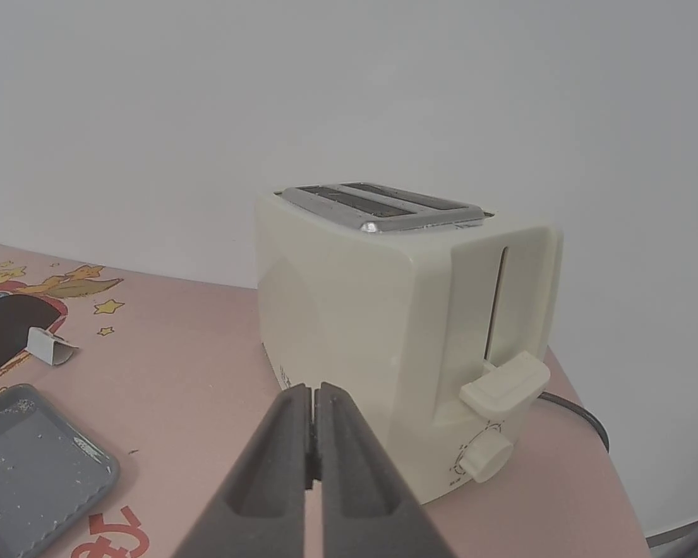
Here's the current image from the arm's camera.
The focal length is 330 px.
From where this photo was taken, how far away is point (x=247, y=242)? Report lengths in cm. 42.2cm.
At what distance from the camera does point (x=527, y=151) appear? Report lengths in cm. 31.9cm.
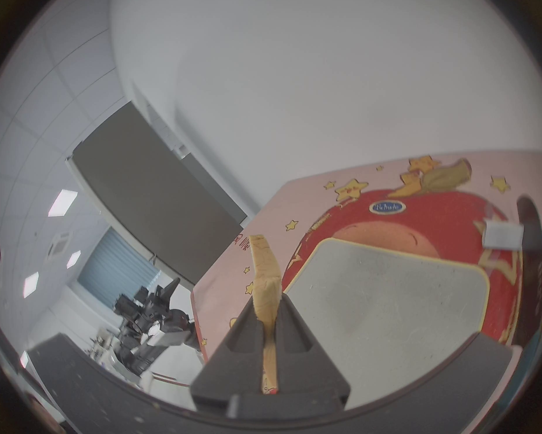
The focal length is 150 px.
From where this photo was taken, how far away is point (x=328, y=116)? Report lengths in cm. 32.9cm.
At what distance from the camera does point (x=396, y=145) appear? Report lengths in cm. 26.7cm.
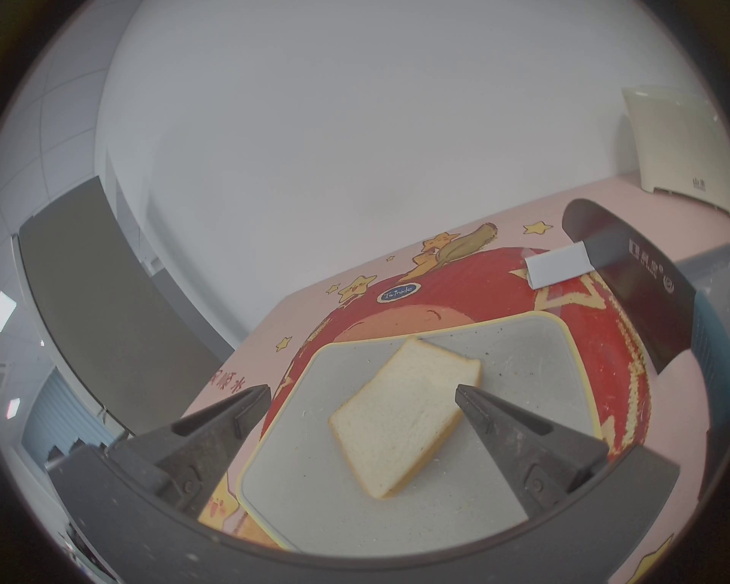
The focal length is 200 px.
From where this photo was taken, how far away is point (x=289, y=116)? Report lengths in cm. 30.6cm.
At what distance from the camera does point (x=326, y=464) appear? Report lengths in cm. 11.4cm.
